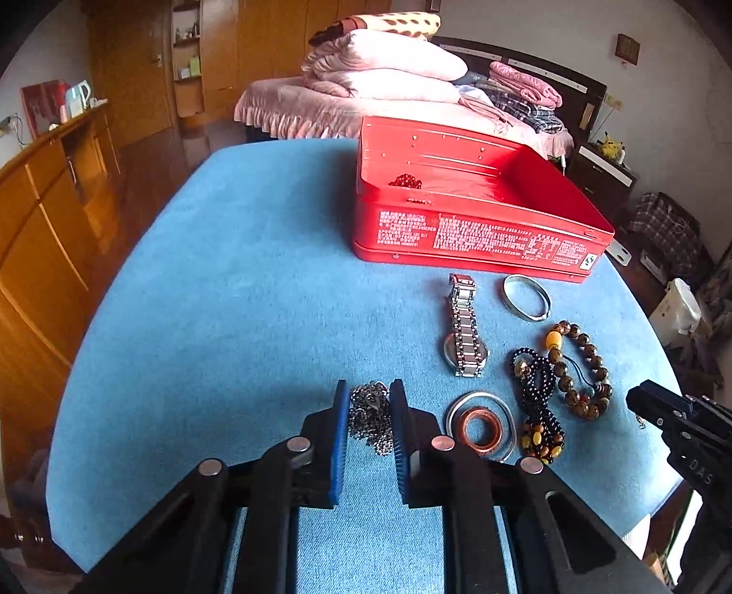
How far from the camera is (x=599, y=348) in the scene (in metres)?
0.192

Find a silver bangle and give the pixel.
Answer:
(481, 429)

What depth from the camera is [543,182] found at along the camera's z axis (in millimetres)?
317

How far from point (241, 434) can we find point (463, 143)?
42.5 centimetres

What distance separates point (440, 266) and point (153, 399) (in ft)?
0.774

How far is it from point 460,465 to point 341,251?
7.90 inches

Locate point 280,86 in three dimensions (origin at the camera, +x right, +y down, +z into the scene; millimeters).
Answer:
(-489, -1215, 1302)

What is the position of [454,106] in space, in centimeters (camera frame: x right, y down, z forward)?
(42.3, -93.5, 115.5)

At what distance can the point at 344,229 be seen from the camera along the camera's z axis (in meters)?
0.263

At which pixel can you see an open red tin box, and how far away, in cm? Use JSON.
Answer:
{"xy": [469, 227], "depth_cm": 20.8}

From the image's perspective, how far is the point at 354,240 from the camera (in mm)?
231

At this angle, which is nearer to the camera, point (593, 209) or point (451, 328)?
point (451, 328)

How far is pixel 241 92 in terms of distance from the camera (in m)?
2.382

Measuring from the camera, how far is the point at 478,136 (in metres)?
0.350

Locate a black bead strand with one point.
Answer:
[538, 398]

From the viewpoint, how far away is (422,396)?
0.529ft

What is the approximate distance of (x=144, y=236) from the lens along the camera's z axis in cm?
24.8

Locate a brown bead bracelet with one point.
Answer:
(581,370)

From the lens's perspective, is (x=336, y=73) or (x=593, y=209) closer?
(x=593, y=209)

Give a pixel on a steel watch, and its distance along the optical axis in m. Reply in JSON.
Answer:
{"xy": [464, 332], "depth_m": 0.184}

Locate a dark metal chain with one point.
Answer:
(369, 417)

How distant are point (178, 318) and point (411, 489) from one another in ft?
0.642

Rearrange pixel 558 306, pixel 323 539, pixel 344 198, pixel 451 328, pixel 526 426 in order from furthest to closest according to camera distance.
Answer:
pixel 344 198 > pixel 558 306 > pixel 451 328 > pixel 526 426 > pixel 323 539
